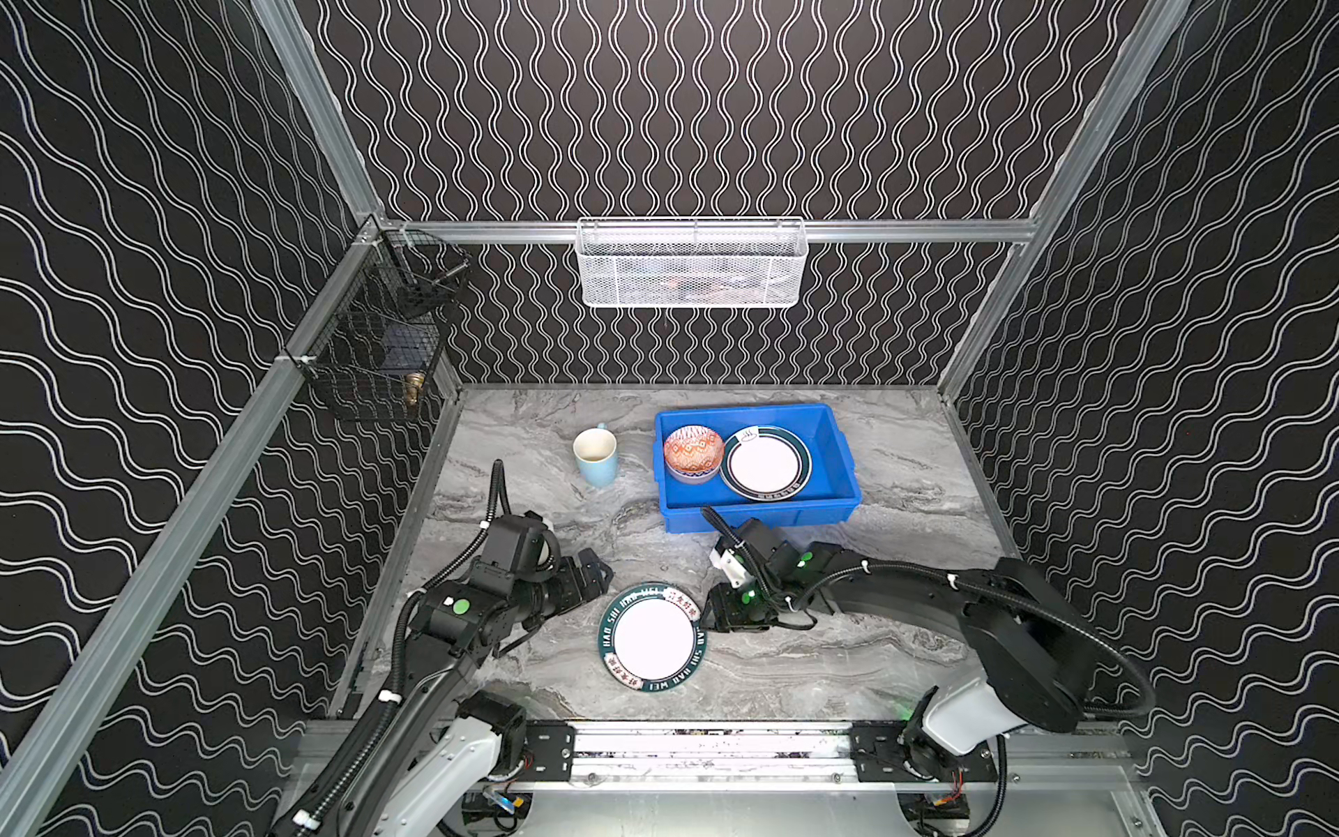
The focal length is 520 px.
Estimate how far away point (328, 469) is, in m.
0.827
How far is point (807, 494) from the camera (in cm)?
99.8
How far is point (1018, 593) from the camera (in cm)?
49.4
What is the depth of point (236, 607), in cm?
64.7
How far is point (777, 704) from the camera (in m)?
0.805
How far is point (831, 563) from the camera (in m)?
0.628
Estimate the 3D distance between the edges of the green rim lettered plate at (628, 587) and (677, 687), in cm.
17.8
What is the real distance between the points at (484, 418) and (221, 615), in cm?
61.8
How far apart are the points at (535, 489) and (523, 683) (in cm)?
36.5
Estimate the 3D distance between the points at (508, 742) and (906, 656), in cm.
62.3
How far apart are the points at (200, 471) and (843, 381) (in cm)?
117.5
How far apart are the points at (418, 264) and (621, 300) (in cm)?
42.1
